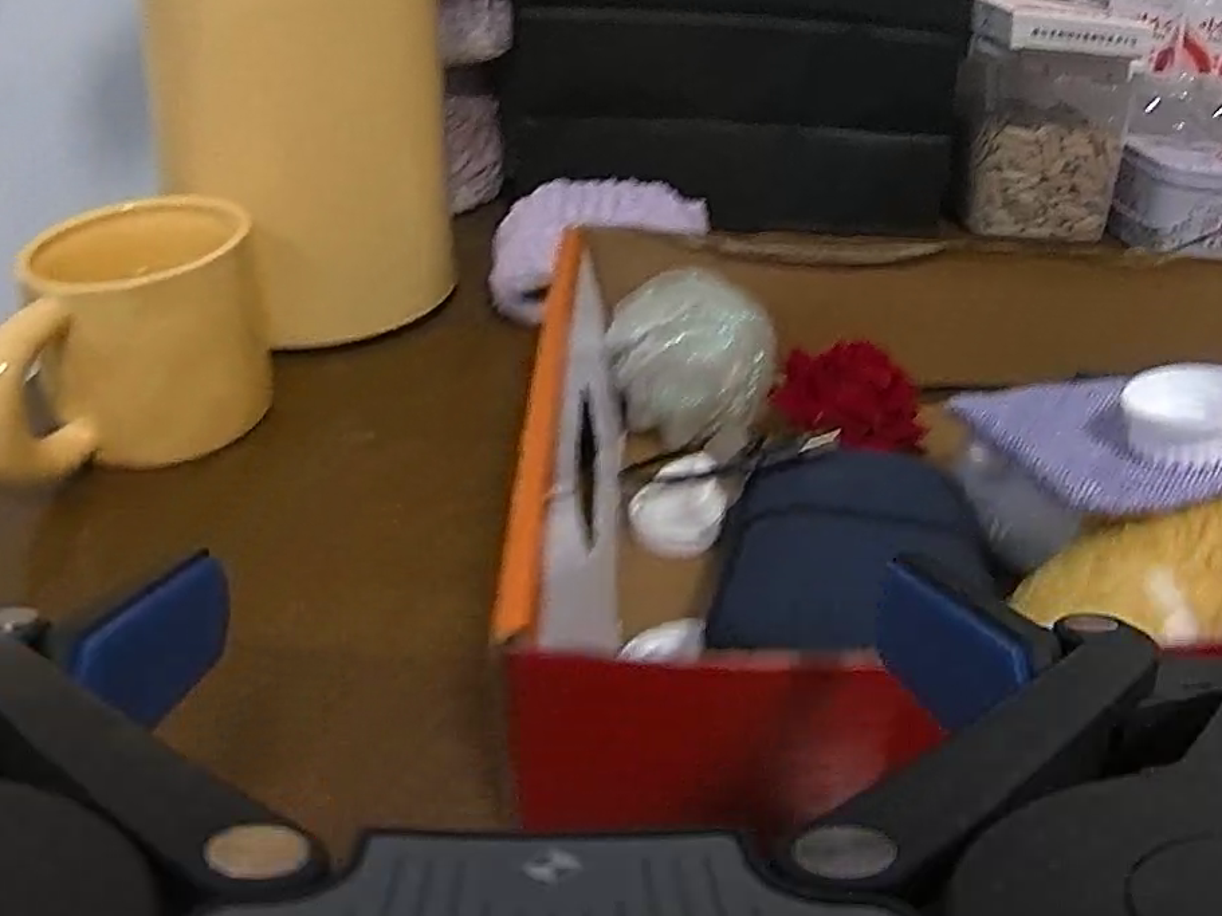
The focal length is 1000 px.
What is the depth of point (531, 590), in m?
0.192
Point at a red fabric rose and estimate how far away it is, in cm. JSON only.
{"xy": [852, 397], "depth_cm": 34.1}
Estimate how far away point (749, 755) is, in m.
0.183
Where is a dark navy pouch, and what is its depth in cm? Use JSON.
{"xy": [844, 541], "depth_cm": 24.5}
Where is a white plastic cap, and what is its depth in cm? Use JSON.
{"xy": [1187, 412], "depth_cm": 23.7}
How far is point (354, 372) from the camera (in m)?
0.419
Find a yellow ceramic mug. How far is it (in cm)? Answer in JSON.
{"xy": [138, 334], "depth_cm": 32.9}
